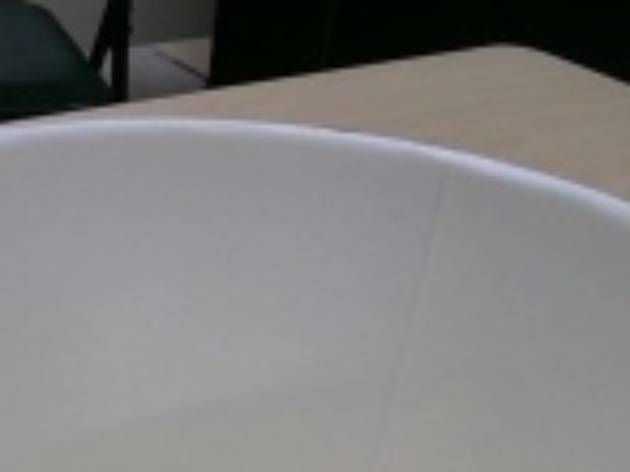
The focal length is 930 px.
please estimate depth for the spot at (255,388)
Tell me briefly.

Depth: 10.9cm.

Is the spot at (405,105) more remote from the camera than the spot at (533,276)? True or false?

true

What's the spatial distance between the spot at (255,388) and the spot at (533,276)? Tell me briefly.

approx 3.2cm

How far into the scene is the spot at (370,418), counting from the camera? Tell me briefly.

I'd estimate 11.0cm.

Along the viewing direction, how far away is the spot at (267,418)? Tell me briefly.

11.0cm.

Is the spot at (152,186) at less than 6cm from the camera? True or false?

false

